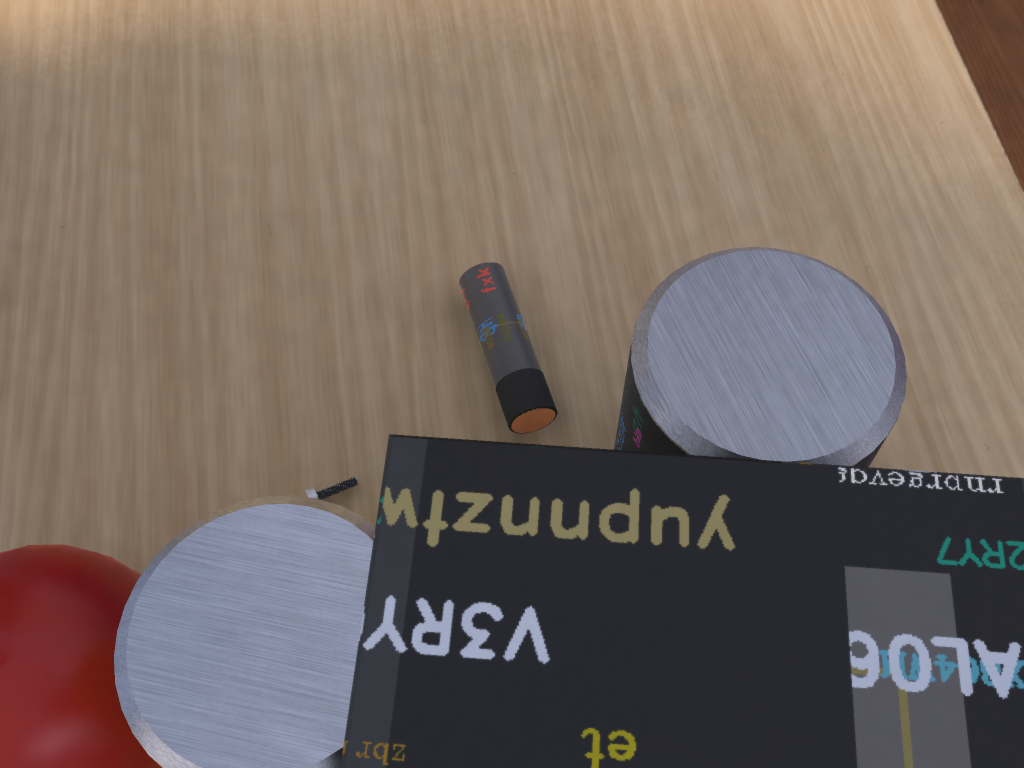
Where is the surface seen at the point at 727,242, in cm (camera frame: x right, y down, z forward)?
(8.6, -5.6, 46.8)

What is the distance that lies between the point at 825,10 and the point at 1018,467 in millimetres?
231

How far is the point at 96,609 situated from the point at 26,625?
1.8 centimetres

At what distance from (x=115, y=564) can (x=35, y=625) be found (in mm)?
35

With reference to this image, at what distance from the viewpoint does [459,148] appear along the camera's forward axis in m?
0.492

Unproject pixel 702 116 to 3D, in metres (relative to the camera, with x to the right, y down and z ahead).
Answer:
(0.081, -0.114, 0.500)

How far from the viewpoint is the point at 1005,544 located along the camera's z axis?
178mm

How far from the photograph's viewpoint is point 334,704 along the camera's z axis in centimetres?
26.9

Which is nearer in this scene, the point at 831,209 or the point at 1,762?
the point at 1,762

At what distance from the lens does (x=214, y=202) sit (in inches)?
18.85

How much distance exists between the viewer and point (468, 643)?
17.1 centimetres

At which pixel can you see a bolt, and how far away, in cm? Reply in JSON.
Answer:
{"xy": [332, 490], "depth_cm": 41.0}

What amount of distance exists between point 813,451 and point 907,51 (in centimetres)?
29.0

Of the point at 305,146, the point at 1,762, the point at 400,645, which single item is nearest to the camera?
the point at 400,645

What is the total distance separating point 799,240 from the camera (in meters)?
0.468

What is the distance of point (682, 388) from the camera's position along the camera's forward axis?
30.9 centimetres

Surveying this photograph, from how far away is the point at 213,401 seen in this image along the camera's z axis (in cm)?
43.3

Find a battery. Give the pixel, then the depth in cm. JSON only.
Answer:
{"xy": [507, 348], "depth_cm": 42.3}
